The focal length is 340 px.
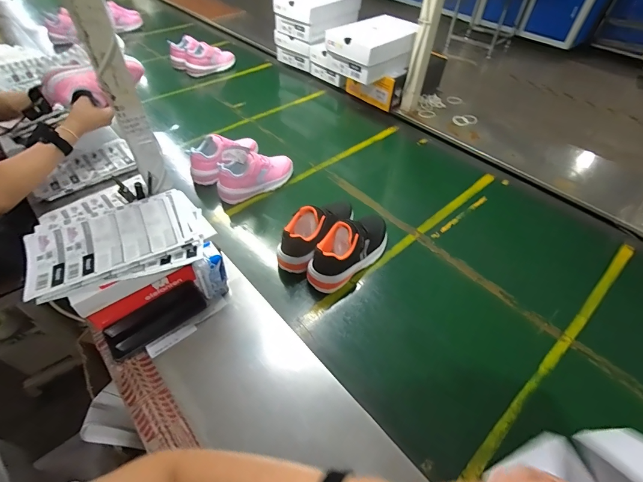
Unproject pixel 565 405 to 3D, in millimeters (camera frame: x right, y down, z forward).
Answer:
(399, 269, 548)

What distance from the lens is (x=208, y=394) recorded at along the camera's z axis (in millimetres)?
513

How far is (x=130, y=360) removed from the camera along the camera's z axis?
54.6cm

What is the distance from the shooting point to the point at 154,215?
2.022 feet

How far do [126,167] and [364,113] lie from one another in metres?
0.787

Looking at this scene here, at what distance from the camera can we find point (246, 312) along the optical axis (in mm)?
614

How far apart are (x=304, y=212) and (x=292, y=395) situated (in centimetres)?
34.2

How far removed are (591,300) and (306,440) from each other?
0.626 metres

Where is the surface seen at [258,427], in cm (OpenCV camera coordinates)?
(-9.2, 27.3, 49.2)

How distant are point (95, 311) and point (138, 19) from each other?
1712 millimetres

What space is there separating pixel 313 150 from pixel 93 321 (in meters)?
0.865

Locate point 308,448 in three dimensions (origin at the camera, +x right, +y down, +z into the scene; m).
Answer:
(-0.019, 0.299, 0.484)

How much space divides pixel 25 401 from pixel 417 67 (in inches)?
66.37

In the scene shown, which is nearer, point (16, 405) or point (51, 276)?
point (51, 276)

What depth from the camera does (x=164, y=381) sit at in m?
0.528

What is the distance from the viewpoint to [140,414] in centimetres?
49.6

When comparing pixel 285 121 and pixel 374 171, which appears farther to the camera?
pixel 285 121

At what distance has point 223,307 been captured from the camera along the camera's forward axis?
2.037 feet

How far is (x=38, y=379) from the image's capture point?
113.6 cm

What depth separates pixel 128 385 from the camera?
0.525 metres

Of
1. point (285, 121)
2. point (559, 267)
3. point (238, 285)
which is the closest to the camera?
point (238, 285)

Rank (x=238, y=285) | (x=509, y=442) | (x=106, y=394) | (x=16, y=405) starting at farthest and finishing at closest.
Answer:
(x=16, y=405), (x=106, y=394), (x=238, y=285), (x=509, y=442)

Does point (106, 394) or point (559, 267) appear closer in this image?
point (106, 394)
